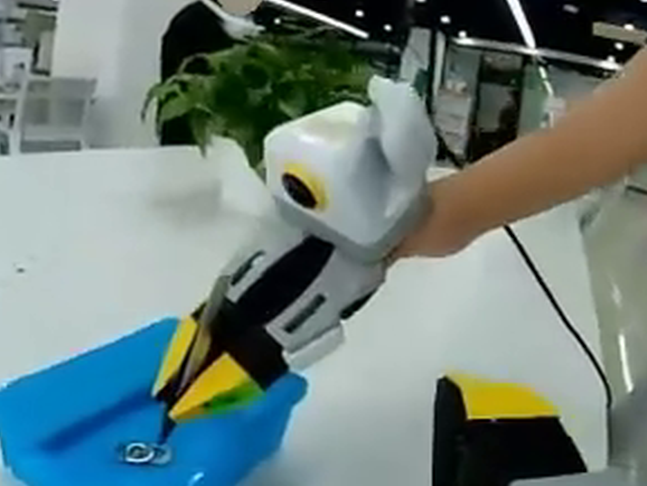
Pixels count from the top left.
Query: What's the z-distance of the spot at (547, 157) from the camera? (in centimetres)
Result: That's 26.3 centimetres.
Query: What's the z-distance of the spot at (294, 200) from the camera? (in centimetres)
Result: Approximately 23.0 centimetres.
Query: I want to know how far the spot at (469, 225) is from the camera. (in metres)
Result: I'd estimate 0.273 metres.
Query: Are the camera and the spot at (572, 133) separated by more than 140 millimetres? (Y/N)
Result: Y
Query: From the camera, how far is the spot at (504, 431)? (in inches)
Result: It's roughly 3.6 inches from the lens.
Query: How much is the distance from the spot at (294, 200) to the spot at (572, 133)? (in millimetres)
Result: It comes to 177 millimetres.
